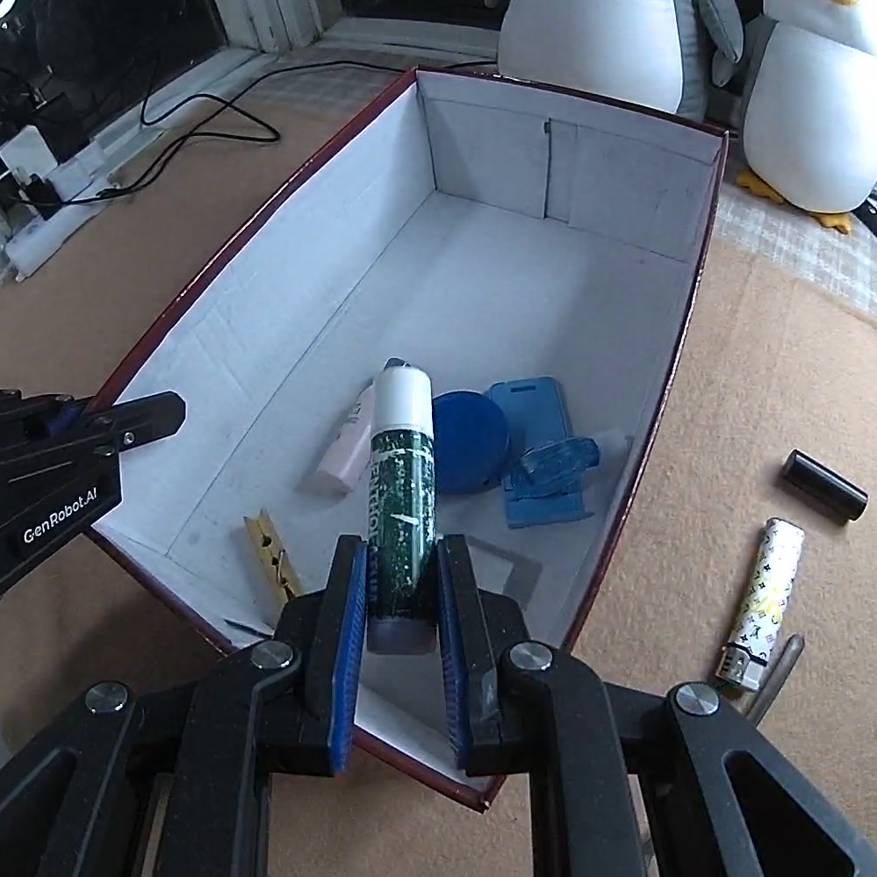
Input: Is a small leftward camera yaw a good way to centre the black cylinder seen at (838,497)?
Output: no
Input: From which side should air be blown at the black cylinder seen at (838,497) to move it away from the photo's middle, left or right?
Output: left
